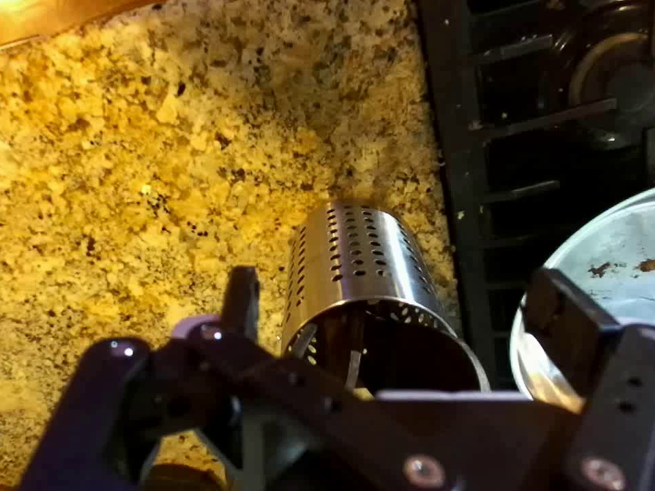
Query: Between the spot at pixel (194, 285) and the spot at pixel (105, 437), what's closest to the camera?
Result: Measured from the camera, the closer of the spot at pixel (194, 285) and the spot at pixel (105, 437) is the spot at pixel (105, 437).
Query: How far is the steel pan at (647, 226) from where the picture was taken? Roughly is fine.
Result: The distance between the lens and the steel pan at (647, 226) is 45 centimeters.
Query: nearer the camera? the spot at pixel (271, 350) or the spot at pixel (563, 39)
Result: Of the spot at pixel (271, 350) and the spot at pixel (563, 39), the camera is closer to the spot at pixel (563, 39).
